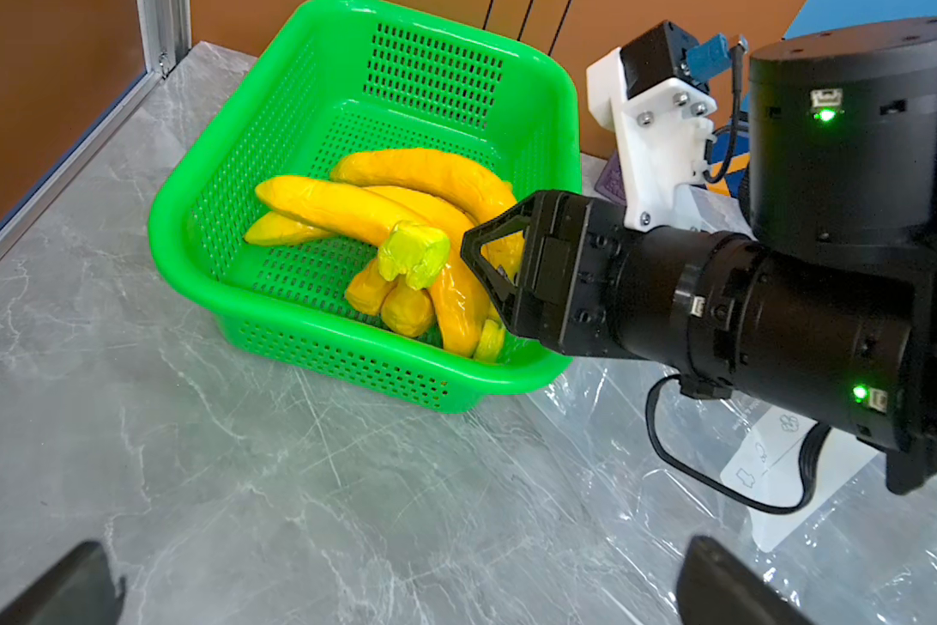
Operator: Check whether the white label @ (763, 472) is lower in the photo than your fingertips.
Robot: No.
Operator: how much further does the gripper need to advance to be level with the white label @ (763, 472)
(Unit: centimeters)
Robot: 21.3 centimeters.
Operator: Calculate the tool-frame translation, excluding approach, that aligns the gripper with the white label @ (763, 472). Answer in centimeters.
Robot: Right: 24.0 centimeters and down: 21.1 centimeters.
